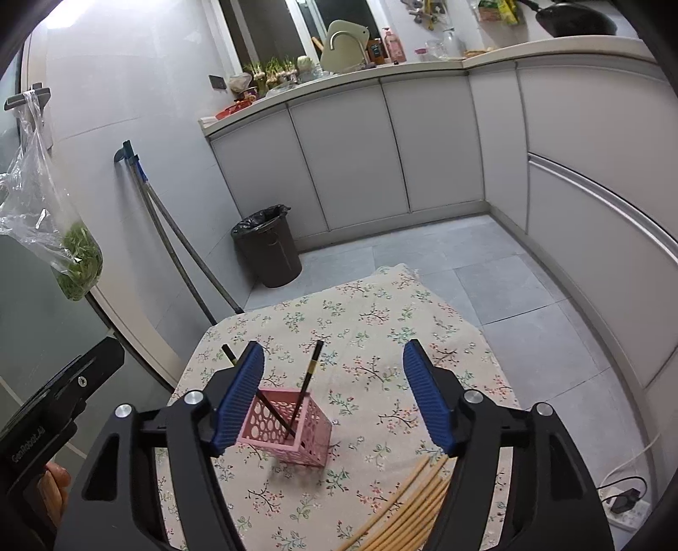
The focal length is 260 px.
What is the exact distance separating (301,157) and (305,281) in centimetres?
55.4

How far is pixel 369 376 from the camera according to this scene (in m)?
0.371

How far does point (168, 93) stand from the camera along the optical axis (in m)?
0.695

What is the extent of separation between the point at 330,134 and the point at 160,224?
772mm

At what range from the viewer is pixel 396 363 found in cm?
37.2

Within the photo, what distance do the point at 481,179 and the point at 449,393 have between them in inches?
51.21

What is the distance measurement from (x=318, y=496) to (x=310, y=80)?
1.838 metres

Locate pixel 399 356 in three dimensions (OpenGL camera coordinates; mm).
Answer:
(99, -116, -377)

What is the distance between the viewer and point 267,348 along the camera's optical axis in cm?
48.0

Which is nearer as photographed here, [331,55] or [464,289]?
[464,289]

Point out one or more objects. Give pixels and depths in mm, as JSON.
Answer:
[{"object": "pale countertop", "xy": [339, 81], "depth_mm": 838}]

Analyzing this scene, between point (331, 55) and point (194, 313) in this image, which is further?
point (331, 55)

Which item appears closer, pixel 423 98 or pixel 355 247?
pixel 423 98

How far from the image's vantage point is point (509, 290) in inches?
29.21

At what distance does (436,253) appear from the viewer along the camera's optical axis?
1036 millimetres

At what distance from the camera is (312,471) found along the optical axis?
0.907ft

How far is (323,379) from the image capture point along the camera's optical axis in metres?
0.389

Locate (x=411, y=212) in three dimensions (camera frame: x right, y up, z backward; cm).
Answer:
(37.4, 32.6, -120.2)
